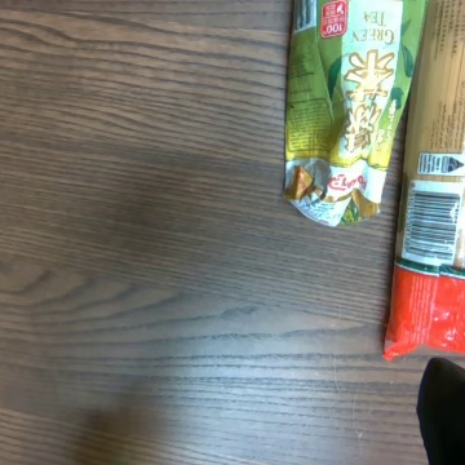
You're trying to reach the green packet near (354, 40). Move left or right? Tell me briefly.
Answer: Right for the green packet.
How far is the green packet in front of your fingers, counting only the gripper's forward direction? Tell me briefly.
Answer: About 13.5 cm along the axis.
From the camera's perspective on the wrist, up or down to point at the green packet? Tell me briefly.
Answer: Up in the wrist-cam view.
